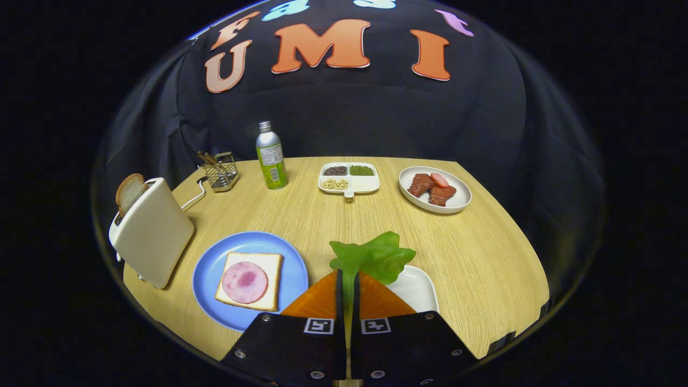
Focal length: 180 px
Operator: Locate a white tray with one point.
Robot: (x=416, y=288)
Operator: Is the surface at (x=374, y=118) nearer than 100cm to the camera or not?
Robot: yes
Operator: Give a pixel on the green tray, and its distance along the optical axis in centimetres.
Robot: I don't see a green tray.
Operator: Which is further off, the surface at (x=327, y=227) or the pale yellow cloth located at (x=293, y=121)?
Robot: I can't find the pale yellow cloth in this picture.
